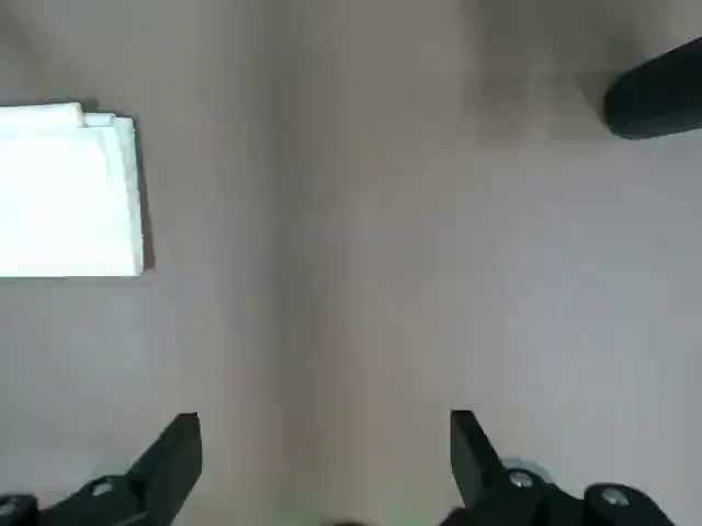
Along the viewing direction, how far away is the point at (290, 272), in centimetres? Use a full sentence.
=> The point at (290, 272) is at a depth of 64.7 centimetres.
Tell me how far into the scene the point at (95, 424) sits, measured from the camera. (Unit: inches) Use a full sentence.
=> The distance from the camera to the point at (95, 424) is 27.7 inches.
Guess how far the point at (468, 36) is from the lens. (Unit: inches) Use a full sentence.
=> In this image, the depth of the point at (468, 36) is roughly 22.9 inches.
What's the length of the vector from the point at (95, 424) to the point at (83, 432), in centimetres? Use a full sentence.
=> The vector from the point at (95, 424) to the point at (83, 432) has a length of 2.7 centimetres.
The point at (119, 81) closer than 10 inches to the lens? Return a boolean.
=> false
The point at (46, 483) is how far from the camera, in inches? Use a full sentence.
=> In camera coordinates, the point at (46, 483) has a depth of 28.6 inches.
